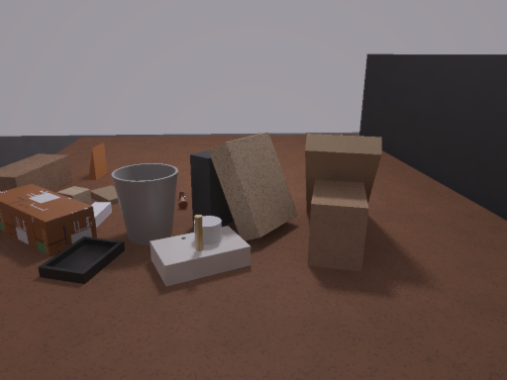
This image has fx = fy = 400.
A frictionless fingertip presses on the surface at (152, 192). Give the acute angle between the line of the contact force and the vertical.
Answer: 82°
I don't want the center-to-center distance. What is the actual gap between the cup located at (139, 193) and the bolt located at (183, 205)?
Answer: 7.0 cm
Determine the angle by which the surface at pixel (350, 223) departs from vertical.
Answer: 0°
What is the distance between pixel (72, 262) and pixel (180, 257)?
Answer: 14.1 cm
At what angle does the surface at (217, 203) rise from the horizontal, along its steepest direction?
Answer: 90°
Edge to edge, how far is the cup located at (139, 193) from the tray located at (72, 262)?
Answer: 2.0 cm
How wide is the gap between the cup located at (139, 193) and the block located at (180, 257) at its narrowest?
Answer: 3.8 cm
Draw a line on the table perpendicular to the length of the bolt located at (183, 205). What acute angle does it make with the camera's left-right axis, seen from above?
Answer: 12°
